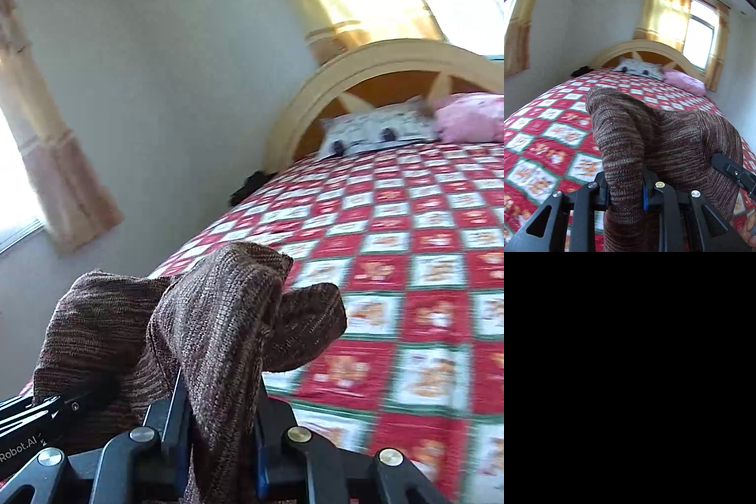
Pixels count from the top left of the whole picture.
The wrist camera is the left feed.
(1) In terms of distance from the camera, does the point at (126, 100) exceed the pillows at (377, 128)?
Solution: Yes
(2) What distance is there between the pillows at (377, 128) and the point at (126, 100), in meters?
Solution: Straight line: 1.491 m.
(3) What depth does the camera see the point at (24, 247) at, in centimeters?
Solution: 115.7 cm or so.
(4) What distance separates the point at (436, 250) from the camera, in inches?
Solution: About 16.7 in from the camera.
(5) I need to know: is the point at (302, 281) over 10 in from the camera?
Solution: Yes
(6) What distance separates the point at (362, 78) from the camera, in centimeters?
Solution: It's about 139.0 cm away.
